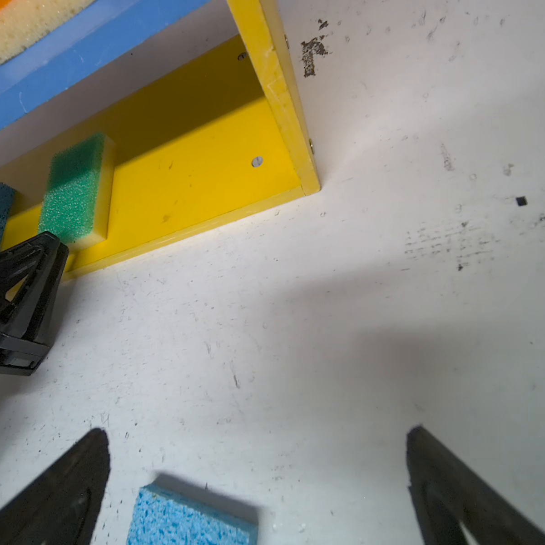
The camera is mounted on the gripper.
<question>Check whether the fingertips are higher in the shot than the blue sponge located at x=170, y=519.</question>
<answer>yes</answer>
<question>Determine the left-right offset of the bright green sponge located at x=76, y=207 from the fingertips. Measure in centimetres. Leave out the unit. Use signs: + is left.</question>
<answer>16</answer>
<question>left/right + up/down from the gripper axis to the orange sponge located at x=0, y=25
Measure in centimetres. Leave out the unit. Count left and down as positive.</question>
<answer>(11, -11)</answer>
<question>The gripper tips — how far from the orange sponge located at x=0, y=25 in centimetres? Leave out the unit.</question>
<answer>19</answer>
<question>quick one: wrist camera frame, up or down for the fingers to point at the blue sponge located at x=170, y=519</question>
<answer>down</answer>
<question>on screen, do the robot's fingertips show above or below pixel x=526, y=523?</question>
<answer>above</answer>
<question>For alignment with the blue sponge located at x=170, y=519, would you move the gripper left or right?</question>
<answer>left</answer>
